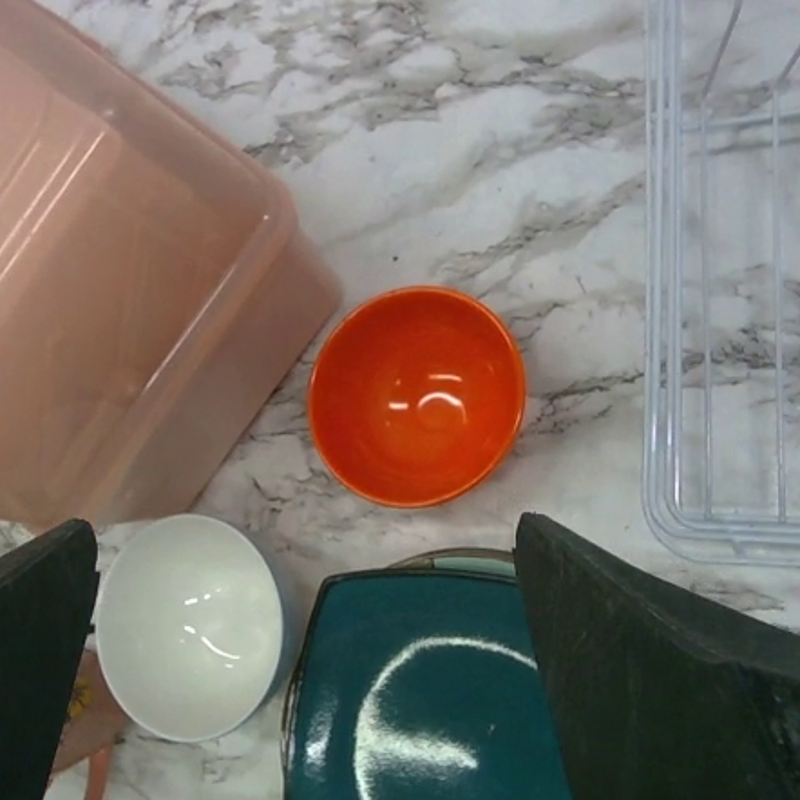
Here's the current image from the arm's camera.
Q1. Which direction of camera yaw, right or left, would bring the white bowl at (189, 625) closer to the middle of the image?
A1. left

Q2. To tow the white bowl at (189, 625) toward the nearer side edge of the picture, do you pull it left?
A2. yes

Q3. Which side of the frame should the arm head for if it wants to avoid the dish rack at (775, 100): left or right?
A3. left

